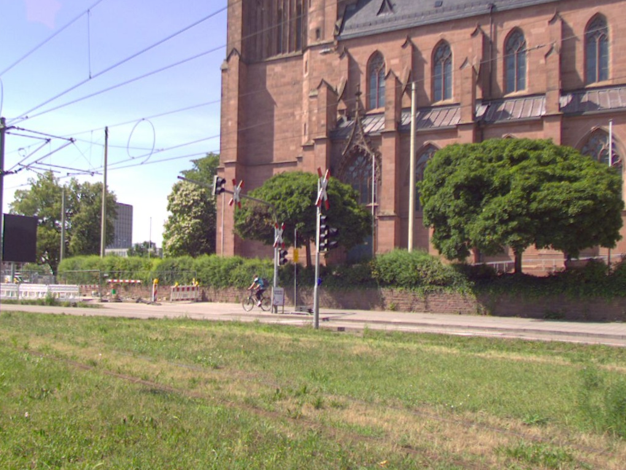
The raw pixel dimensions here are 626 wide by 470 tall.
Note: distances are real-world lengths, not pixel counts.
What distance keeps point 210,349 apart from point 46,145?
14848mm

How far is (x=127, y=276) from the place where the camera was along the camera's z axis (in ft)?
144

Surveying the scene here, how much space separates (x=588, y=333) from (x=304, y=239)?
54.2ft

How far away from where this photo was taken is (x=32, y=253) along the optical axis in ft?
131

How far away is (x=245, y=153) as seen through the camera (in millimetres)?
54963

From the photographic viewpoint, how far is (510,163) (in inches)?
1151

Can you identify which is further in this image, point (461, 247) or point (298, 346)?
point (461, 247)

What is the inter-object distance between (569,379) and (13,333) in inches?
573

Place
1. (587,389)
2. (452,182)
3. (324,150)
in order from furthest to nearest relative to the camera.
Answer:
(324,150)
(452,182)
(587,389)

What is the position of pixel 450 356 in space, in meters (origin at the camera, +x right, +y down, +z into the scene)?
(3.10, 2.70, 14.33)

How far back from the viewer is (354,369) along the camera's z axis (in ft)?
35.7

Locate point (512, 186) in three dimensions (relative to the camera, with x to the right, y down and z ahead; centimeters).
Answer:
(840, -199, 2749)

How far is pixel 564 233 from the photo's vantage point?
1038 inches

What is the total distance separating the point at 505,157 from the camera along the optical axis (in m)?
28.9

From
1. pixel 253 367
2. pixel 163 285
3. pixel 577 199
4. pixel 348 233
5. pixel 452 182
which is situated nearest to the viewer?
pixel 253 367

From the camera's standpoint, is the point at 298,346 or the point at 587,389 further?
the point at 298,346

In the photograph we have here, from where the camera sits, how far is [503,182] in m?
27.4

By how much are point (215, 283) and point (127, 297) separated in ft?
29.4

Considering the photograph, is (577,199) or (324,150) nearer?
(577,199)

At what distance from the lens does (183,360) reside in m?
11.8

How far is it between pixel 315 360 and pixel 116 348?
4.77 metres

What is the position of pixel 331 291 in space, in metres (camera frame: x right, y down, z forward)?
(0.91, 3.03, 34.06)

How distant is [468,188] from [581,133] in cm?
1586
